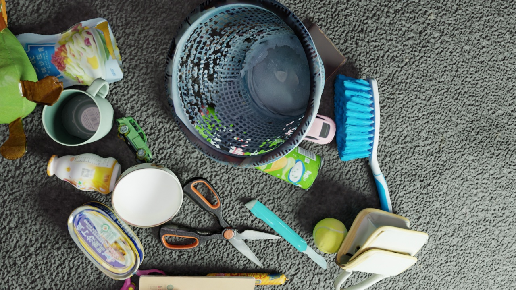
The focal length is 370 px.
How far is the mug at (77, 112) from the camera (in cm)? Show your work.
Edge pixels: (42, 112), (113, 112)
True size across the line of sight ≈ 11.4 cm
Size in the image = 113 − 42 = 71 px
Depth = focal length × true size ÷ size in the image = 370 × 11.4 ÷ 71 = 59.4 cm
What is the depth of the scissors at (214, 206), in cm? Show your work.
Edge pixels: (187, 181), (280, 238)
True size across the line of sight ≈ 20.2 cm
Size in the image = √((280 − 187)² + (238 − 181)²) = 109 px
Depth = focal length × true size ÷ size in the image = 370 × 20.2 ÷ 109 = 68.6 cm
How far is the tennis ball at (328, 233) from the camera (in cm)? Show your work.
Edge pixels: (337, 219), (320, 250)
True size across the line of sight ≈ 6.7 cm
Size in the image = √((337 − 320)² + (250 − 219)²) = 35 px
Depth = focal length × true size ÷ size in the image = 370 × 6.7 ÷ 35 = 70.8 cm
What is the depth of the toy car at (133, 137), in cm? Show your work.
Edge pixels: (117, 118), (151, 161)
True size across the line of sight ≈ 9.4 cm
Size in the image = √((151 − 117)² + (161 − 118)²) = 55 px
Depth = focal length × true size ÷ size in the image = 370 × 9.4 ÷ 55 = 63.2 cm
